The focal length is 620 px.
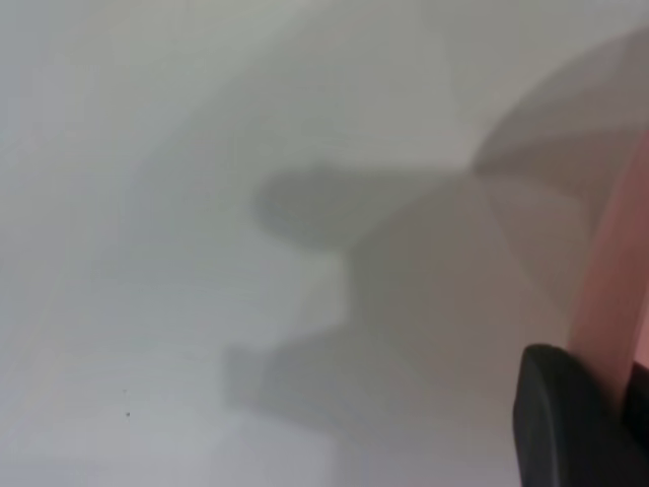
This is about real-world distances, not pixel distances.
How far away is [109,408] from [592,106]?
222 mm

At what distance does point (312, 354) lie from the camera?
9.71 inches

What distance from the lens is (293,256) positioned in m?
0.24

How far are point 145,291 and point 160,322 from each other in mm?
14

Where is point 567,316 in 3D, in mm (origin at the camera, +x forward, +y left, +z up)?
(240, -90, -25)

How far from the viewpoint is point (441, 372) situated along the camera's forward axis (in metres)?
0.24

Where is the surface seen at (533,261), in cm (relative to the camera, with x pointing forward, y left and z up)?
(23.9, -7.8, -0.4)

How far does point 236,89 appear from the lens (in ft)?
0.79

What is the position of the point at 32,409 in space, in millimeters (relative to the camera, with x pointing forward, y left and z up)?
(254, 121, -64)

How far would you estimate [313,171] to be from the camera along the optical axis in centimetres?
24.2

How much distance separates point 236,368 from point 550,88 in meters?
0.16

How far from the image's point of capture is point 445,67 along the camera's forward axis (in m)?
0.24

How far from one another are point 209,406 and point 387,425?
72 mm

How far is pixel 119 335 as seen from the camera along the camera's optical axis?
0.25 meters

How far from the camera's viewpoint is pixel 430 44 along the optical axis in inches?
9.28

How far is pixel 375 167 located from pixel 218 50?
75 millimetres

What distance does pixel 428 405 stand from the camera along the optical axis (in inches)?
9.67

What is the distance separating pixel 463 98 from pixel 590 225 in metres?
0.07
